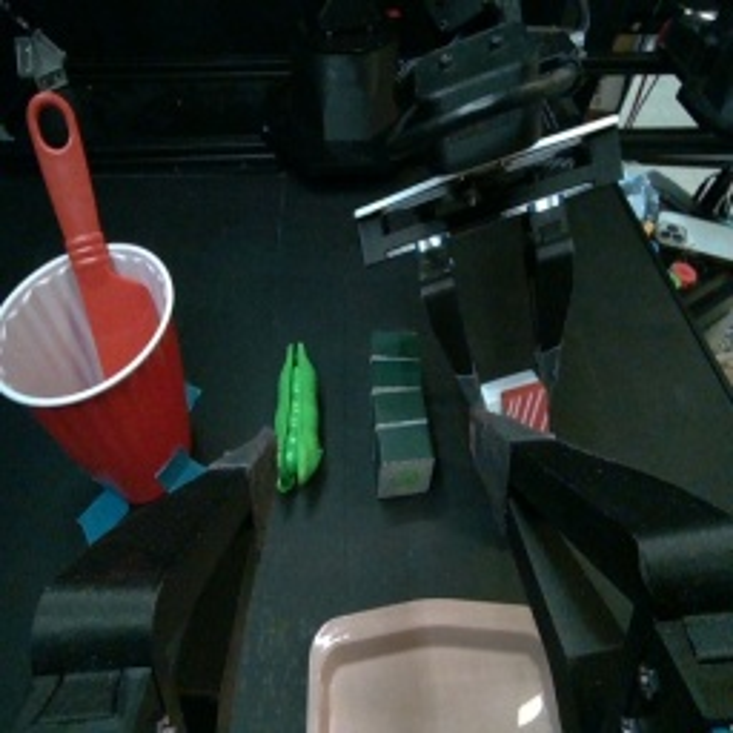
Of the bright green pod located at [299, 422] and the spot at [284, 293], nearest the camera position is the bright green pod located at [299, 422].
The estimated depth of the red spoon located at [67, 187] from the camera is 26.5 centimetres.
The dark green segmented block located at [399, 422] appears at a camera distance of 31.2 centimetres.
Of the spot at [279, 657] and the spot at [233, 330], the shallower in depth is the spot at [279, 657].
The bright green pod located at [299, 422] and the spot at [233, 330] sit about 11.9 centimetres from each other.
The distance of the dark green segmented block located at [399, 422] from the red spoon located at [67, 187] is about 23.4 centimetres.
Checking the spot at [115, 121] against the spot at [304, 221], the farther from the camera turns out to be the spot at [115, 121].
